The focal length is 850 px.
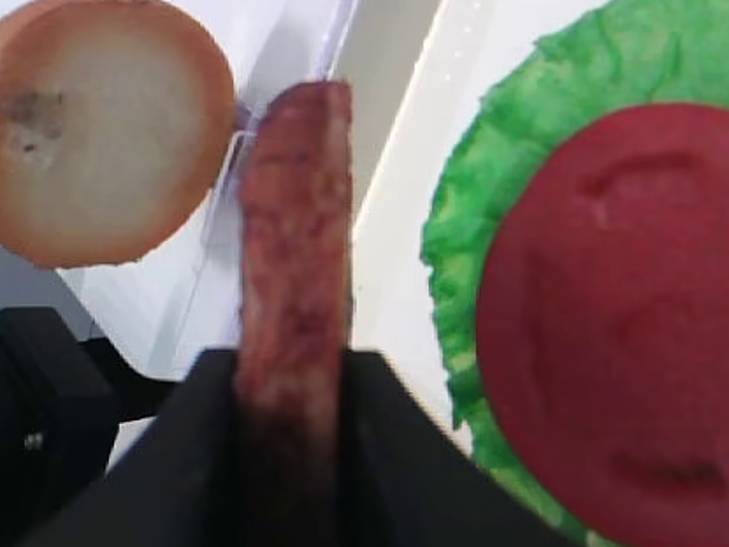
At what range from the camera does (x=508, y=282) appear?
0.612 ft

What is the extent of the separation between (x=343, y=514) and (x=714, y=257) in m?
0.09

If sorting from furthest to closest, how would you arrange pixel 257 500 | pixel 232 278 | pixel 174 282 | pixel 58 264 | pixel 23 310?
pixel 23 310
pixel 174 282
pixel 232 278
pixel 58 264
pixel 257 500

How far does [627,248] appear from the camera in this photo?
16.9 cm

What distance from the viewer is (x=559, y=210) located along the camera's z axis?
17.9cm

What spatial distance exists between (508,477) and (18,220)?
0.16m

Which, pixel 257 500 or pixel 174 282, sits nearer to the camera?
pixel 257 500

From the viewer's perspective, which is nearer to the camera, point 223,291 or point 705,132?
point 705,132

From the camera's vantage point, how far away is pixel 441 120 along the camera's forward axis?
0.24m

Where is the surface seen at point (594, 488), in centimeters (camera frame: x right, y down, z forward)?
(4.4, 4.1, 17.4)

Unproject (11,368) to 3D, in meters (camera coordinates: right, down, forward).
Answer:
(-0.176, 0.047, 0.418)

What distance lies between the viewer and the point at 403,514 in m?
0.08

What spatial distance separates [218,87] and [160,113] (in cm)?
2.3

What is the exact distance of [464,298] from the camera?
20.2 centimetres

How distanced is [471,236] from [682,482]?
2.71 inches

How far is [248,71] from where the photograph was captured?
1.002 ft

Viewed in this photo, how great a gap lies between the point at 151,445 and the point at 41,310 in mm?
384

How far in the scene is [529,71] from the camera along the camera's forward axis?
19.3 cm

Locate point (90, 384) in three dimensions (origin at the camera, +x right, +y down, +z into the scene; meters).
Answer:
(-0.132, 0.053, 0.406)

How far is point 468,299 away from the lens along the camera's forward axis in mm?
201

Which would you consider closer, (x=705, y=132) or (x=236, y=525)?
(x=236, y=525)

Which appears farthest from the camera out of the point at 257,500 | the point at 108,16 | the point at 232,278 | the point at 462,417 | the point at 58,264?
the point at 232,278
